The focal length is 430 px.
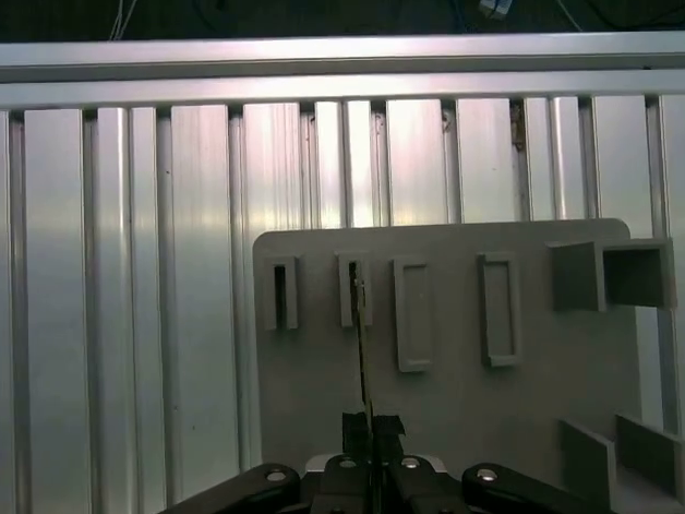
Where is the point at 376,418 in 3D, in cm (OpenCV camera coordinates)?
(1.2, 5.7, 15.0)

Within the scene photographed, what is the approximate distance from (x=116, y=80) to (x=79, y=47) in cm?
2.5

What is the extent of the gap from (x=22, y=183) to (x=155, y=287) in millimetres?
95

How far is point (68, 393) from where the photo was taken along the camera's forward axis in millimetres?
228

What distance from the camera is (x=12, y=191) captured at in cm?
23.5

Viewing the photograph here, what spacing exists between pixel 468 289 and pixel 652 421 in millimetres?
130

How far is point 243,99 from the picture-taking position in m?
0.242

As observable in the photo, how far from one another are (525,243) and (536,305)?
0.033m

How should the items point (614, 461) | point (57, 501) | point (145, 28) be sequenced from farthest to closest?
point (145, 28) > point (57, 501) > point (614, 461)

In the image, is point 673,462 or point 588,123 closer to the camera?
point 673,462

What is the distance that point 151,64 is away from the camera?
0.239m

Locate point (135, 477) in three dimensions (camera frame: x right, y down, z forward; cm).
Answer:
(-11.1, 11.9, 22.7)

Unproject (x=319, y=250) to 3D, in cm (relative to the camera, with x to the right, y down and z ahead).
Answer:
(-1.2, -0.3, 22.9)

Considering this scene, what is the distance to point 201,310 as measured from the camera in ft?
0.767

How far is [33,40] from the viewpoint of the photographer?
1.046 m

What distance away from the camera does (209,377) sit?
23.2cm

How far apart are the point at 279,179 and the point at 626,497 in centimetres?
23.3

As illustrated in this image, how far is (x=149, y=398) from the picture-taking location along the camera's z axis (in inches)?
9.04

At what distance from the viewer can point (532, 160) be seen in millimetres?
245

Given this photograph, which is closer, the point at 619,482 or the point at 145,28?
the point at 619,482

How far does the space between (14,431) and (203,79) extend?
21.6 cm

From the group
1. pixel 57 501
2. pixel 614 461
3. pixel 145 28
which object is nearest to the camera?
pixel 614 461
